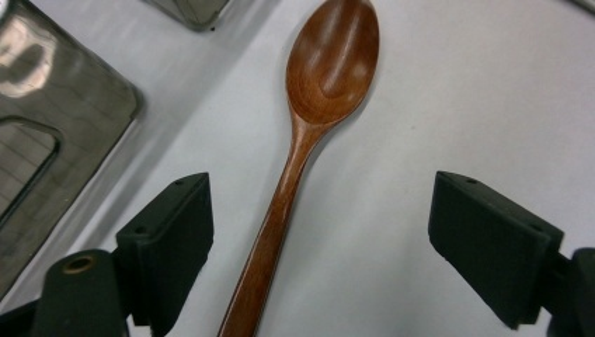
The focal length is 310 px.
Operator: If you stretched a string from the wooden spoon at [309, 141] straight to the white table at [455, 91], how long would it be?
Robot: Roughly 8.1 centimetres
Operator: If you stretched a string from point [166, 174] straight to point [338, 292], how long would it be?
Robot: Roughly 10.3 centimetres
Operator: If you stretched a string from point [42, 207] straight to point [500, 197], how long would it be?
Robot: Roughly 17.5 centimetres
